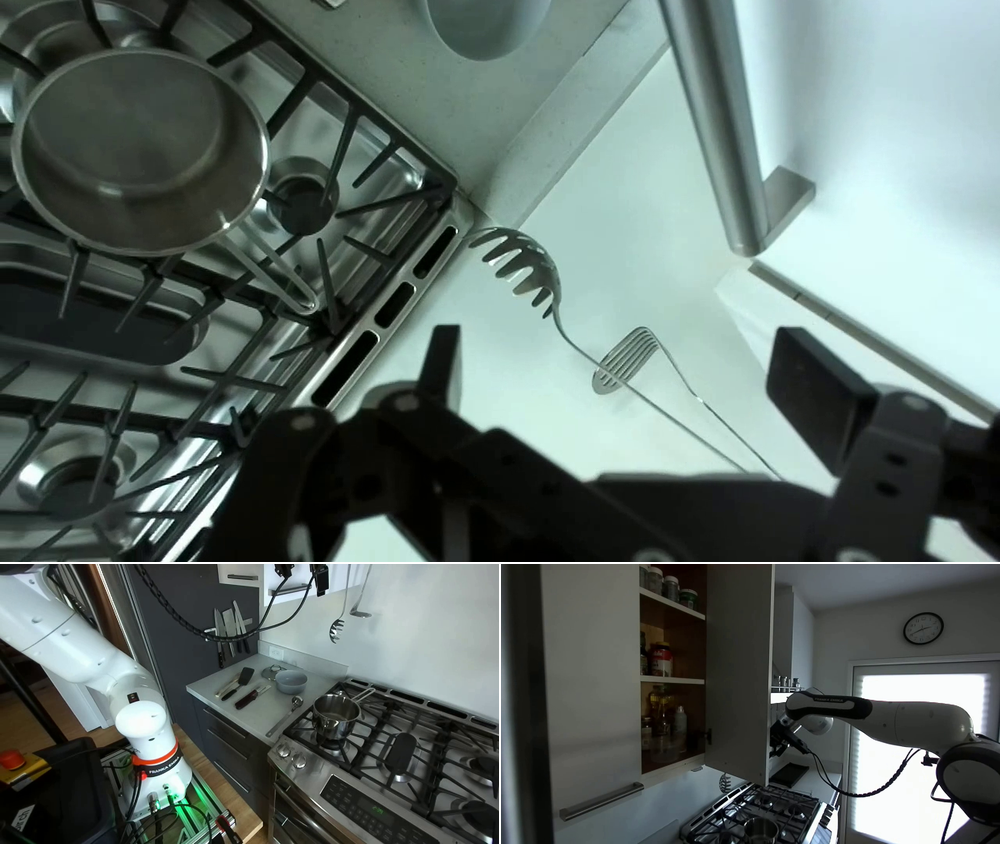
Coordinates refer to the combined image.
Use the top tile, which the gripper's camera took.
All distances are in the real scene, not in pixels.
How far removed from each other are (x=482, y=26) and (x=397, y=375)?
18.98 inches

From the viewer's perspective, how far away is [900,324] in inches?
10.60

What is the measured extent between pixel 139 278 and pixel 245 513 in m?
0.640

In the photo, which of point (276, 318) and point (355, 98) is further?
point (276, 318)

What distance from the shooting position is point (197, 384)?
750 millimetres

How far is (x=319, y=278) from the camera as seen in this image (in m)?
0.772

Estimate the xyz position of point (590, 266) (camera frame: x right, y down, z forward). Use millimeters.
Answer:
(111, -20, 741)

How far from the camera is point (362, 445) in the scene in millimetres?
111

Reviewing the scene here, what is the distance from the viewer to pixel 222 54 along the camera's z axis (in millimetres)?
524

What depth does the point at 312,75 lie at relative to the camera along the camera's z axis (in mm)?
589

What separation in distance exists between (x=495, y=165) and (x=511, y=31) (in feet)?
0.688

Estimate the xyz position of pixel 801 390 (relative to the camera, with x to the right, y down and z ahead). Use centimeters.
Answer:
(7.4, 2.7, 14.2)

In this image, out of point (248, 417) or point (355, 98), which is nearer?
point (355, 98)

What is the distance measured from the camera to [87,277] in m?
0.580

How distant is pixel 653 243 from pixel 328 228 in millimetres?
412

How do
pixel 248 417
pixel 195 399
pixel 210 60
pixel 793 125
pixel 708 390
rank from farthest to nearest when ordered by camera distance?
pixel 248 417, pixel 195 399, pixel 708 390, pixel 210 60, pixel 793 125

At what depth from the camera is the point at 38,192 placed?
0.414m
